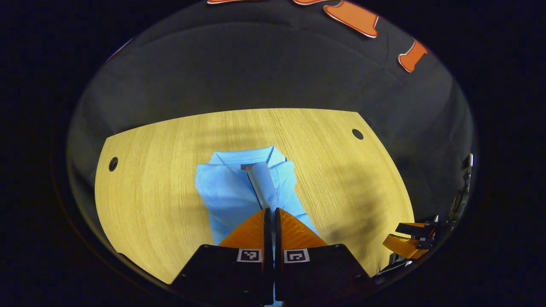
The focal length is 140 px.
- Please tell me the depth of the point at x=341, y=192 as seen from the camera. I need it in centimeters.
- 29.6 centimeters
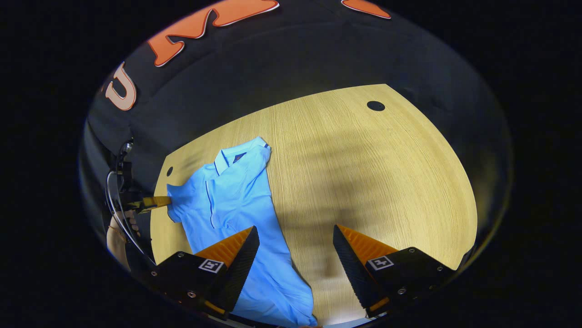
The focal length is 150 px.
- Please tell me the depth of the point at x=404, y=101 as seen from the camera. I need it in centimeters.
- 30.6 centimeters
